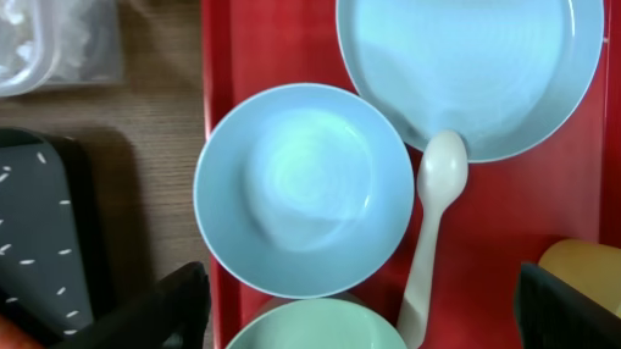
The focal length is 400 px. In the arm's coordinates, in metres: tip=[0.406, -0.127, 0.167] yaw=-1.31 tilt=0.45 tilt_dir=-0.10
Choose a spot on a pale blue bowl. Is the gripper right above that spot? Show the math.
Pale blue bowl: at (304, 179)
Where the gripper would land: (320, 184)
Error right in the image: about -0.011 m
Error up in the image: about 0.003 m
Image right, in the arm's axes = (cos(yaw), sin(yaw)) = (cos(-1.31), sin(-1.31)) = (0.258, -0.966)
Image up, in the arm's axes = (-sin(yaw), cos(yaw)) = (0.966, 0.258)
Move = error right * image right + error up * image up = -0.011 * (0.258, -0.966) + 0.003 * (0.966, 0.258) = (0.000, 0.011) m
Goal = tip + move = (0.406, -0.127) + (0.000, 0.011) = (0.406, -0.116) m
Length of the move = sqrt(0.000^2 + 0.011^2) = 0.011 m
Lined up (within 0.02 m)? 0.011 < 0.02, so yes
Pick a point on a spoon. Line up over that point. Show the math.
Spoon: at (442, 179)
Where the gripper would land: (320, 184)
Error right in the image: about 0.075 m
Error up in the image: about 0.005 m
Image right, in the arm's axes = (cos(yaw), sin(yaw)) = (cos(-1.31), sin(-1.31)) = (0.258, -0.966)
Image up, in the arm's axes = (-sin(yaw), cos(yaw)) = (0.966, 0.258)
Move = error right * image right + error up * image up = 0.075 * (0.258, -0.966) + 0.005 * (0.966, 0.258) = (0.024, -0.071) m
Goal = tip + move = (0.406, -0.127) + (0.024, -0.071) = (0.430, -0.198) m
Length of the move = sqrt(0.024^2 + (-0.071)^2) = 0.075 m
Lined up before the move (within 0.02 m)? 0.075 >= 0.02, so no
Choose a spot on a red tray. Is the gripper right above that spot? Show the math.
Red tray: at (542, 197)
Where the gripper would land: (320, 184)
Error right in the image: about 0.165 m
Error up in the image: about -0.012 m
Image right, in the arm's axes = (cos(yaw), sin(yaw)) = (cos(-1.31), sin(-1.31)) = (0.258, -0.966)
Image up, in the arm's axes = (-sin(yaw), cos(yaw)) = (0.966, 0.258)
Move = error right * image right + error up * image up = 0.165 * (0.258, -0.966) + (-0.012) * (0.966, 0.258) = (0.031, -0.162) m
Goal = tip + move = (0.406, -0.127) + (0.031, -0.162) = (0.437, -0.289) m
Length of the move = sqrt(0.031^2 + (-0.162)^2) = 0.165 m
Lined up (within 0.02 m)? 0.165 >= 0.02, so no
